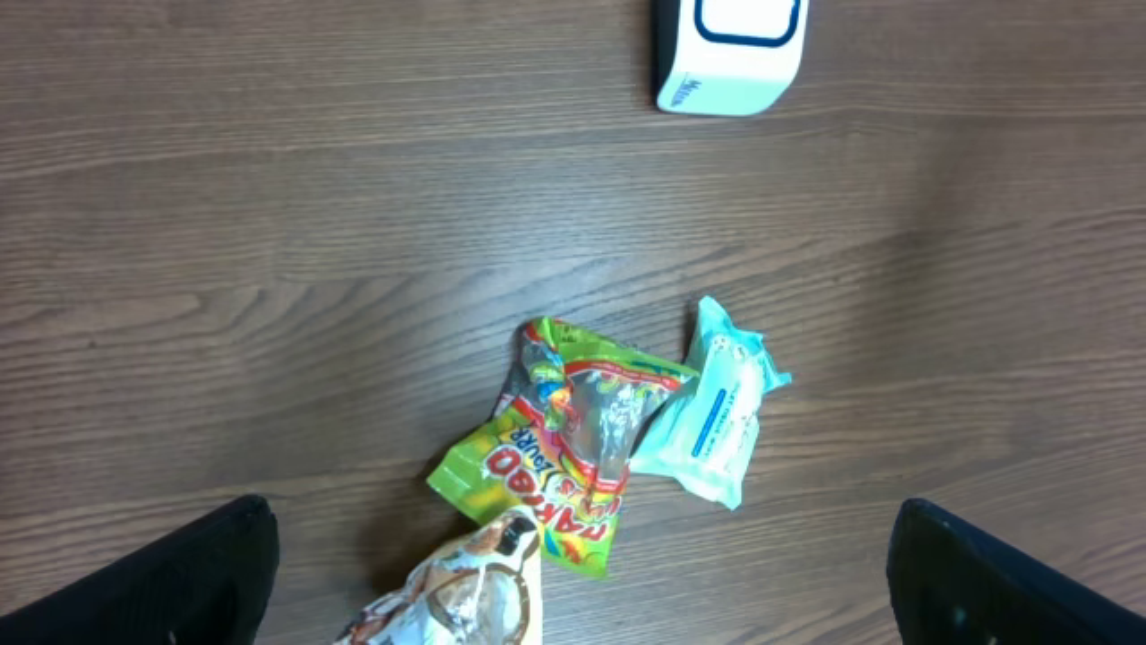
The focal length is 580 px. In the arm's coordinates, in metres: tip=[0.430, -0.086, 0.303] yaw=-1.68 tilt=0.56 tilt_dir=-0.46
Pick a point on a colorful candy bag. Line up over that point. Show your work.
Colorful candy bag: pixel (543, 459)
Where the gripper would land: (478, 401)
Offset right in the picture ~ 0.039 m
Offset up in the picture ~ -0.034 m
Picture right, in the arm's axes = (cos(yaw), sin(yaw)) = (cos(-1.68), sin(-1.68)) = (-0.109, -0.994)
Picture up, in the arm's axes = (-sin(yaw), cos(yaw)) = (0.994, -0.109)
Move = offset right * picture right + offset up * picture up = 0.039 * (-0.109, -0.994) + (-0.034) * (0.994, -0.109) = (-0.038, -0.035) m
Target = tip + move = (0.430, -0.086) + (-0.038, -0.035) = (0.392, -0.121) m
Distance to move = sqrt((-0.038)**2 + (-0.035)**2) = 0.052 m
Already lined up (within 0.02 m)? 0.052 >= 0.02, so no
